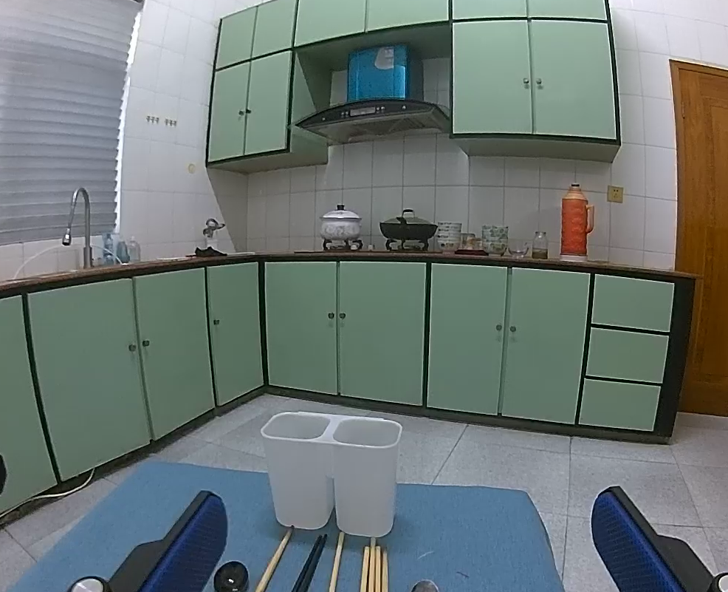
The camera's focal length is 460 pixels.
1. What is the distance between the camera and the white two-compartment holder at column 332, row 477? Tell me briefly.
I'd estimate 0.46 metres.
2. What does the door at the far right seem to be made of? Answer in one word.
Wood
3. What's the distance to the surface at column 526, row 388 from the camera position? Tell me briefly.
Close to 1.94 metres.
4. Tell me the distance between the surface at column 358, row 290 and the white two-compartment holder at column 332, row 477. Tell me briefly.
1.80 metres
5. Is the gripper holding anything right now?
No, the gripper's jaws are open and nothing is between them.
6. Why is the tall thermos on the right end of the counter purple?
The thermos on the counter is actually orange-red, not purple.
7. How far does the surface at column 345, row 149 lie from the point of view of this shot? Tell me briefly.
Estimated at 2.81 metres.
